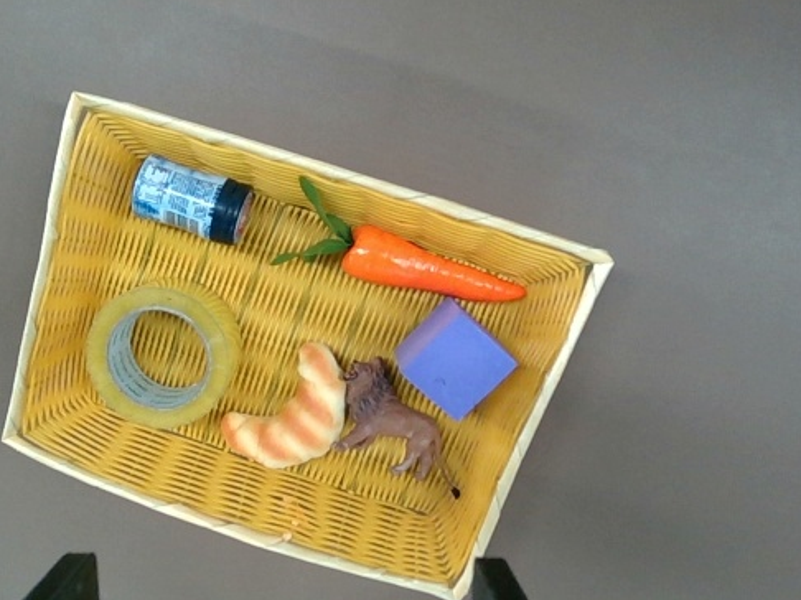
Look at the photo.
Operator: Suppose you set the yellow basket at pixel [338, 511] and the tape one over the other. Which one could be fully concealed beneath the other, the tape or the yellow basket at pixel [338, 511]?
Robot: The tape
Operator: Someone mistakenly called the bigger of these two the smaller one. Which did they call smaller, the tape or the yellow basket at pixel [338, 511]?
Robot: The yellow basket
